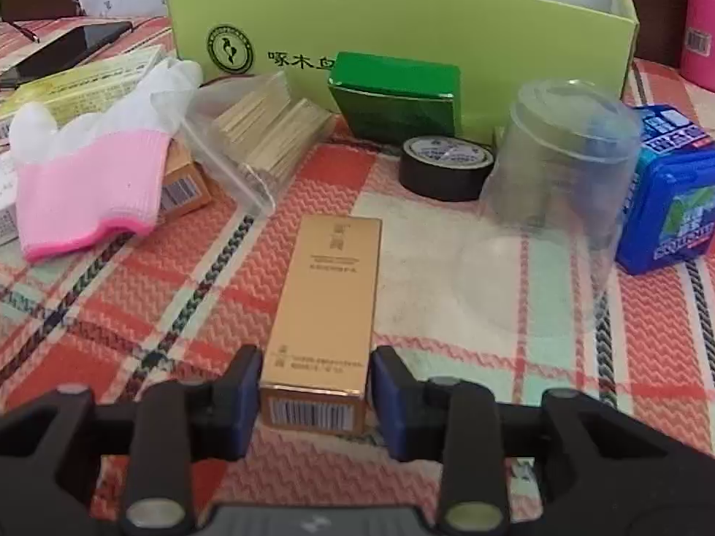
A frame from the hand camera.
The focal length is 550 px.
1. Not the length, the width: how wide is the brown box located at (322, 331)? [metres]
0.025 metres
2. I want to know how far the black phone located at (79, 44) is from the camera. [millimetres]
It's roughly 450 millimetres from the lens.
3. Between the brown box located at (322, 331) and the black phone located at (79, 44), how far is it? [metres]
About 0.428 metres.
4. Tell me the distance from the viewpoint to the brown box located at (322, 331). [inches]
The depth is 5.4 inches.
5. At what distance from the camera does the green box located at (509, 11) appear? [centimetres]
Around 23.3 centimetres.
